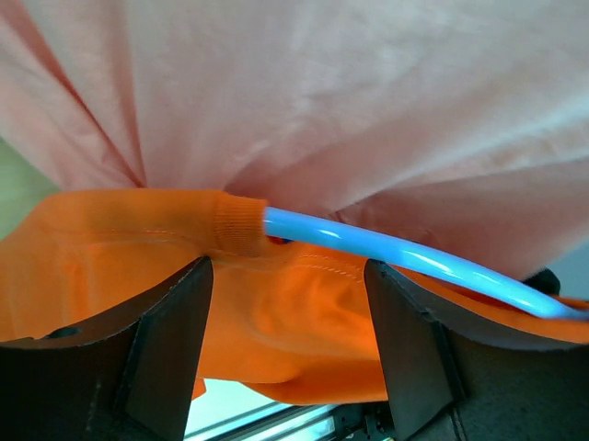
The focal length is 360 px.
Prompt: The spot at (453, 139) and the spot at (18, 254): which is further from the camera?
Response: The spot at (18, 254).

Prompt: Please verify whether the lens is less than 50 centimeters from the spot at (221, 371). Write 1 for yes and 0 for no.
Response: 1

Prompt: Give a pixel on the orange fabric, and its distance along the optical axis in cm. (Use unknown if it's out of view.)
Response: (276, 303), 19.9 centimeters

